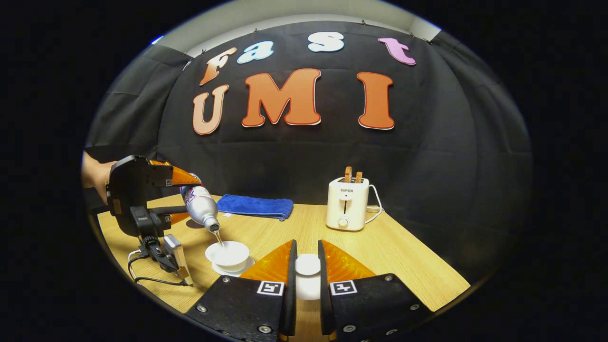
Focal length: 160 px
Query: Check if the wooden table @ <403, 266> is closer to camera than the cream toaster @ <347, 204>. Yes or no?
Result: Yes
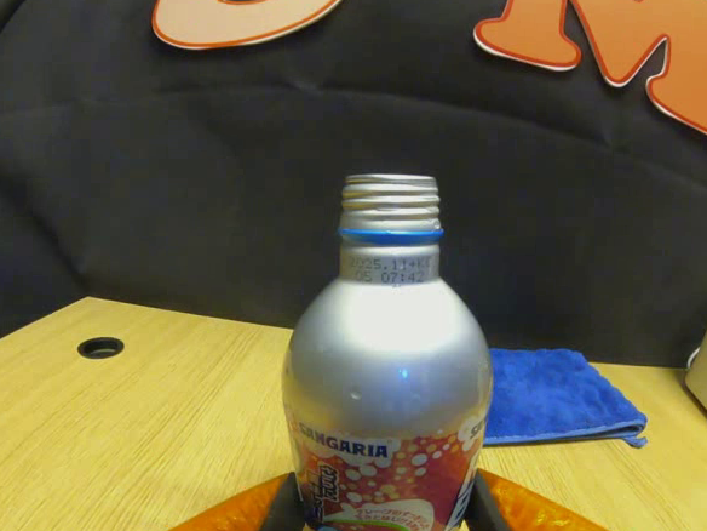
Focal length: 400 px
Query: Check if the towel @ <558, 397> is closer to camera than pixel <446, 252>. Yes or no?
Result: Yes
